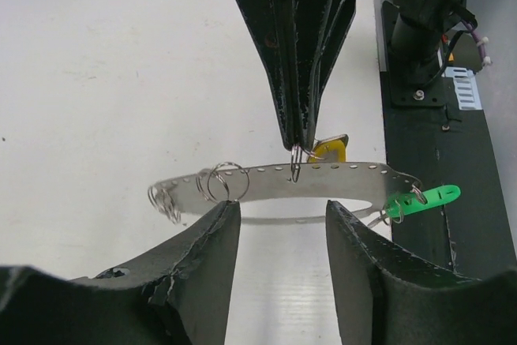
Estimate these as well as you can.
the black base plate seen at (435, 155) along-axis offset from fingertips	196 mm
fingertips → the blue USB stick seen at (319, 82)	No blue USB stick in view
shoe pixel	Not in frame
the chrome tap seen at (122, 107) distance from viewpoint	Not in the image
